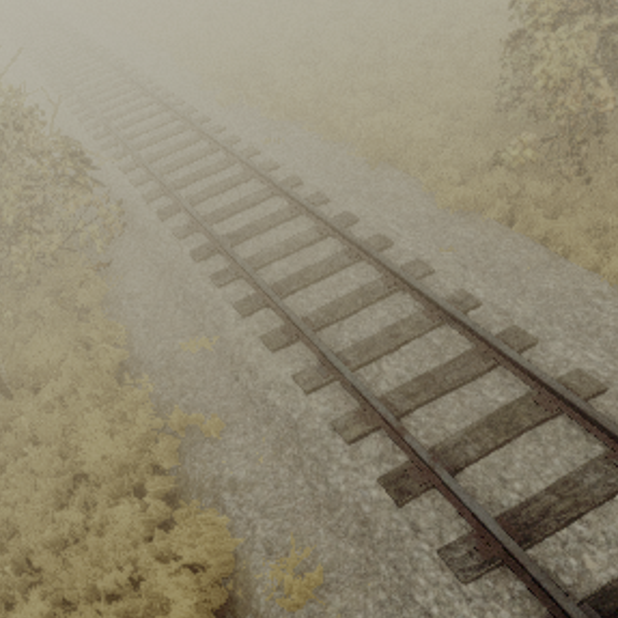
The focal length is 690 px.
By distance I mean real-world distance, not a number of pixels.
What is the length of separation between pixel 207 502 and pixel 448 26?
16178 mm

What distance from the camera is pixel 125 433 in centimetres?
872

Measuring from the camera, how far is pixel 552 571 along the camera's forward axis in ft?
18.1

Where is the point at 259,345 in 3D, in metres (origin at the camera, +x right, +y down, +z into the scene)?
(-0.66, 0.53, 9.11)

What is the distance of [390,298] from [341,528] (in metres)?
3.63

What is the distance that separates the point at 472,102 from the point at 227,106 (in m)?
6.30

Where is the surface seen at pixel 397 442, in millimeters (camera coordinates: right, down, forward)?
(910, 1408, 7021)

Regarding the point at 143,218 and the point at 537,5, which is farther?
the point at 143,218

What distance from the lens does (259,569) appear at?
21.1 feet

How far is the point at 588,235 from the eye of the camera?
9.93 meters

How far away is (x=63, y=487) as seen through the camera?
336 inches

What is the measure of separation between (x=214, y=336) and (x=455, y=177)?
17.5 feet

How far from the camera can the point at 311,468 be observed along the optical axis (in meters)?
7.23

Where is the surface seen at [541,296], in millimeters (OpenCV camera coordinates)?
(2909, -109, 8805)

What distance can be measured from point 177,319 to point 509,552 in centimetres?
636

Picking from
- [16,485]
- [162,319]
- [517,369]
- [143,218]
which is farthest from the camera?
[143,218]

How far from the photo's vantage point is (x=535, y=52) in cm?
1083

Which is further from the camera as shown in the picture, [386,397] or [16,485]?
[16,485]

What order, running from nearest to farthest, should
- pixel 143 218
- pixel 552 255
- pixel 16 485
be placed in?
pixel 16 485 → pixel 552 255 → pixel 143 218

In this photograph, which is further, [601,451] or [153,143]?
[153,143]

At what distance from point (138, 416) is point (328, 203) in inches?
197

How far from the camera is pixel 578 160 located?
1071 cm

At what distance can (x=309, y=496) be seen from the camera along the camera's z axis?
22.9 feet
